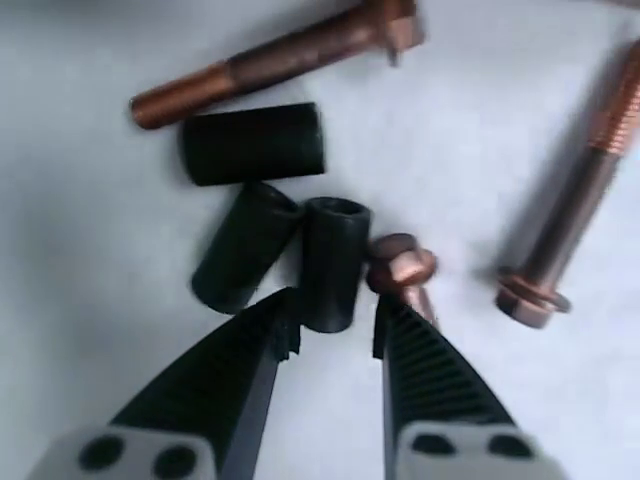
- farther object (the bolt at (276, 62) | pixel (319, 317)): pixel (319, 317)
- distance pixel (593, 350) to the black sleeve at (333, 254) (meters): 0.092
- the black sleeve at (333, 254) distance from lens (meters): 0.132
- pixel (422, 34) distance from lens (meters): 0.113
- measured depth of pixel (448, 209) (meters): 0.136
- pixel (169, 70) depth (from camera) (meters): 0.126
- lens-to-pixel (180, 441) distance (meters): 0.076
